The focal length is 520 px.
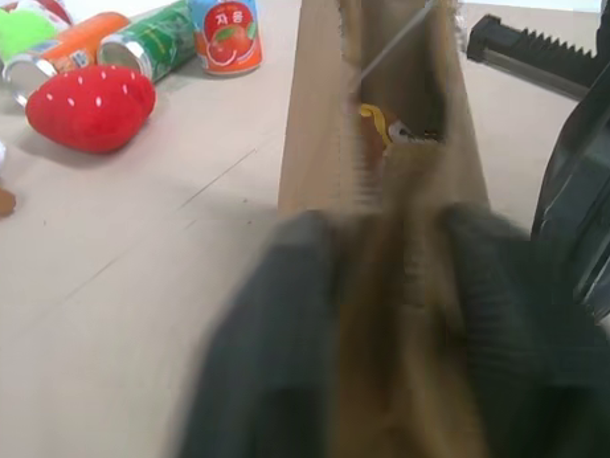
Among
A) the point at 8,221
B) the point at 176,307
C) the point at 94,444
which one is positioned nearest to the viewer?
the point at 94,444

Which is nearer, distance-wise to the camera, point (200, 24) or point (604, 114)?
point (604, 114)

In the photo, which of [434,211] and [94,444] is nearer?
[434,211]

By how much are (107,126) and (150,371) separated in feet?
0.727

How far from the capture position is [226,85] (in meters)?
0.510

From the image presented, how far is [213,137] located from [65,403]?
247mm

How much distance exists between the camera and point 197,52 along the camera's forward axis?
1.722 ft

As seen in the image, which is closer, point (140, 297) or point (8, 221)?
point (140, 297)

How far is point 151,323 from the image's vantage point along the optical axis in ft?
0.869

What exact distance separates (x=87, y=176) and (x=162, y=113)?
107mm

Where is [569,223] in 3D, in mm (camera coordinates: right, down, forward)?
(55, -1, 104)

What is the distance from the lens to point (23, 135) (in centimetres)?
45.1

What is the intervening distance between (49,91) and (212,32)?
170mm

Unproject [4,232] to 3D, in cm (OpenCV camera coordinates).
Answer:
(-19.0, 0.2, 34.1)

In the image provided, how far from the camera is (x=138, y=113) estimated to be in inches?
16.52

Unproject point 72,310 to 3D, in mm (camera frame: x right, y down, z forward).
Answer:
(-119, 42, 278)

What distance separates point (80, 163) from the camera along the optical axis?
407mm

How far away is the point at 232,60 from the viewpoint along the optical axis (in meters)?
0.513

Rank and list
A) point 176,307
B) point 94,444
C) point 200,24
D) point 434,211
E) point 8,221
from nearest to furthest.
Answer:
point 434,211, point 94,444, point 176,307, point 8,221, point 200,24

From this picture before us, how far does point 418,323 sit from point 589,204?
0.153 ft

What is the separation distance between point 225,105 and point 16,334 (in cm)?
27.2

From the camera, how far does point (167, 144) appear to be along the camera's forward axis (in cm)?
42.1

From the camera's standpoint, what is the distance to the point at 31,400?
0.770 ft
